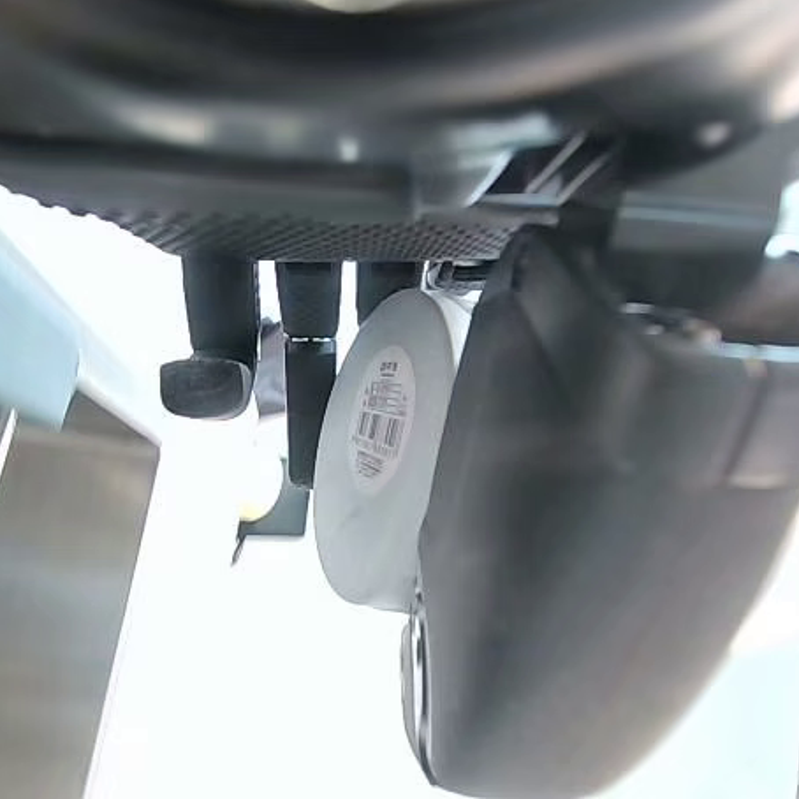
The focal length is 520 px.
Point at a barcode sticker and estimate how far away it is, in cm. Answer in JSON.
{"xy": [382, 416], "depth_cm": 9.4}
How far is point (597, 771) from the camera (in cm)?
5.9
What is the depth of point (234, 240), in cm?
8.7
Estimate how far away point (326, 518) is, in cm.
10.6
